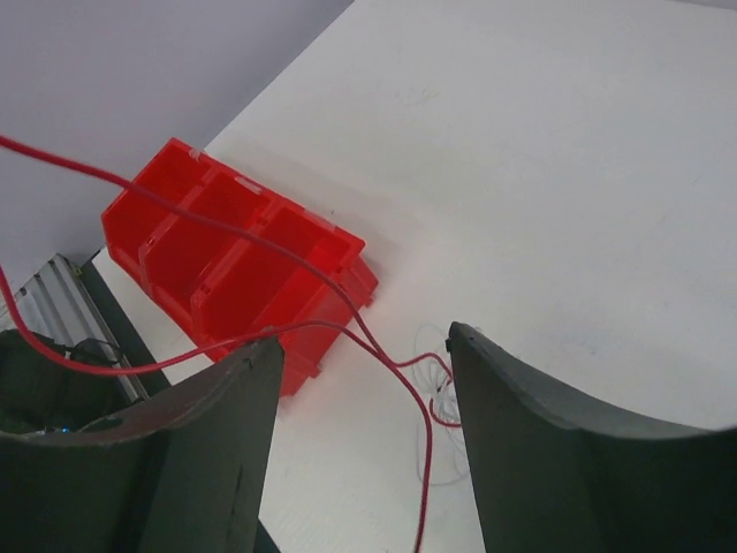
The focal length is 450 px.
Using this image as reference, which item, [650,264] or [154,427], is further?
[650,264]

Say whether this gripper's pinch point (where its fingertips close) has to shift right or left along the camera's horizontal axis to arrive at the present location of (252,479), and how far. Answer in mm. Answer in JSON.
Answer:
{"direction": "left", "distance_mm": 27}

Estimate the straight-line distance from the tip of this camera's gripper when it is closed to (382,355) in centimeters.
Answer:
28.8

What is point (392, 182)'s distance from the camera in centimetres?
53.1

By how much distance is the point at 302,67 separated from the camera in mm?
710

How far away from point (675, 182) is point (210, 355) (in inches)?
19.13

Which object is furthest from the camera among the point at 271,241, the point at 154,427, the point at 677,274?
the point at 271,241

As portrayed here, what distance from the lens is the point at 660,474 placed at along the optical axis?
47 millimetres

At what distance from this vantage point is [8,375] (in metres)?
0.403

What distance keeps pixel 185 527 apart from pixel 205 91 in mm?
780

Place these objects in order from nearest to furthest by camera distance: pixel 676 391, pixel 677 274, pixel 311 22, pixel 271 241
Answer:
1. pixel 676 391
2. pixel 677 274
3. pixel 271 241
4. pixel 311 22

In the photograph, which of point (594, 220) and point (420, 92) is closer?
point (594, 220)

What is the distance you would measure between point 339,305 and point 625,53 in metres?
0.427

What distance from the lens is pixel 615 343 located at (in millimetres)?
364

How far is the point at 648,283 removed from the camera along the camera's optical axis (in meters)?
0.377

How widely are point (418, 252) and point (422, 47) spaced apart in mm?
338

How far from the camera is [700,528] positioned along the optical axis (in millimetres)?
43

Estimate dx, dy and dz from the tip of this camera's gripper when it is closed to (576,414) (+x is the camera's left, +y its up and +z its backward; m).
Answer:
(-0.036, -0.005, 0.074)

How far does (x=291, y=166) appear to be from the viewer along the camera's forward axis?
60.7 centimetres

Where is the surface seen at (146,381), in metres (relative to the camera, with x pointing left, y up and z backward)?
(0.263, -0.117, -0.526)

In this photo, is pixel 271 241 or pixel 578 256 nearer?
pixel 578 256

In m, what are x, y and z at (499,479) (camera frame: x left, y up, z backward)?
(-0.028, -0.043, -0.097)

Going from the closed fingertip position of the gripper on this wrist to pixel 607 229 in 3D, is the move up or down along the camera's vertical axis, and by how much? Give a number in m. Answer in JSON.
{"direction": "up", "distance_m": 0.066}

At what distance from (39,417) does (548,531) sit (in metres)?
0.510

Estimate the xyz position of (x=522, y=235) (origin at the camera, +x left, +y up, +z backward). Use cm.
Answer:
(-14.9, 4.6, -43.9)

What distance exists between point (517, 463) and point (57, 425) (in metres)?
0.525

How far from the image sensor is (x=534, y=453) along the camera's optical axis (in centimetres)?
7.6
